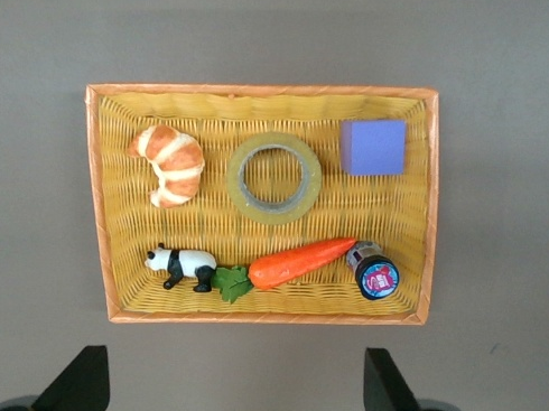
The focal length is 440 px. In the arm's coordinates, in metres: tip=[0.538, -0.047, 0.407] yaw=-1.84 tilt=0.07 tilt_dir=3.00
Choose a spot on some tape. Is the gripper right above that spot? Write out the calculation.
Tape: pixel (261, 211)
Spot straight below the gripper: (252, 214)
Error right in the image ≈ 0.012 m
Error up in the image ≈ 0.003 m
Image right, in the arm's axes = (cos(yaw), sin(yaw)) = (cos(-1.84), sin(-1.84)) = (-0.266, -0.964)
Image up, in the arm's axes = (-sin(yaw), cos(yaw)) = (0.964, -0.266)
Move = error right · image right + error up · image up = 0.012 · (-0.266, -0.964) + 0.003 · (0.964, -0.266) = (0.000, -0.012) m
Target = tip + move = (0.538, -0.047) + (0.000, -0.012) = (0.538, -0.059) m
Distance to move = √(0.000² + (-0.012)²) = 0.012 m
Lined up (within 0.02 m)? 0.012 < 0.02, so yes
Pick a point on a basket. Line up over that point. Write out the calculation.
Basket: pixel (388, 209)
Spot straight below the gripper: (252, 214)
Error right in the image ≈ 0.176 m
Error up in the image ≈ -0.006 m
Image right, in the arm's axes = (cos(yaw), sin(yaw)) = (cos(-1.84), sin(-1.84)) = (-0.266, -0.964)
Image up, in the arm's axes = (-sin(yaw), cos(yaw)) = (0.964, -0.266)
Move = error right · image right + error up · image up = 0.176 · (-0.266, -0.964) + (-0.006) · (0.964, -0.266) = (-0.053, -0.168) m
Target = tip + move = (0.538, -0.047) + (-0.053, -0.168) = (0.485, -0.215) m
Distance to move = √((-0.053)² + (-0.168)²) = 0.176 m
Lined up to begin with (within 0.02 m)? 0.176 ≥ 0.02, so no
